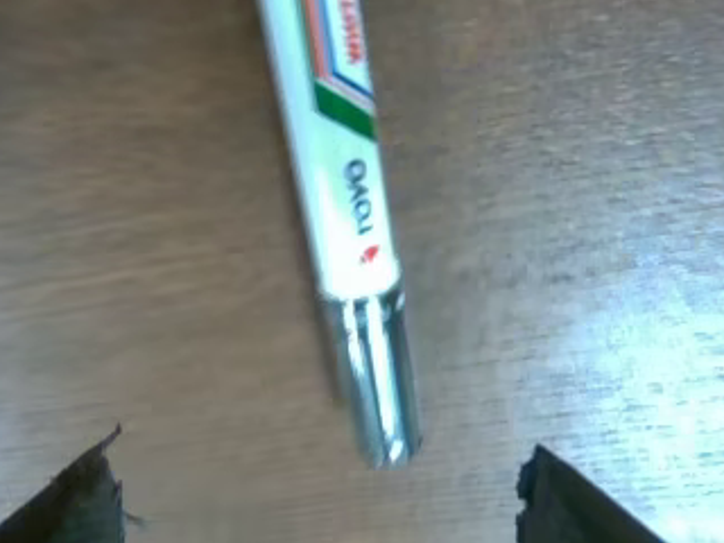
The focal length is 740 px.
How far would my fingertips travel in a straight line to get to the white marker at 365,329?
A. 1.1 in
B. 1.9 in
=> B
